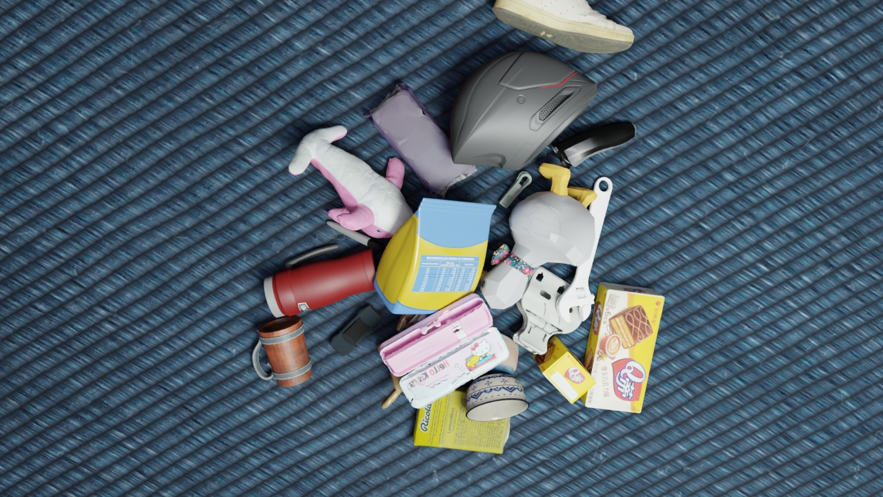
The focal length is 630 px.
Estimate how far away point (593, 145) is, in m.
1.09
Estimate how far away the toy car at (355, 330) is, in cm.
119.0
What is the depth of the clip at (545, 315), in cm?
117.9
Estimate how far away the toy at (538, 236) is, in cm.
109.4
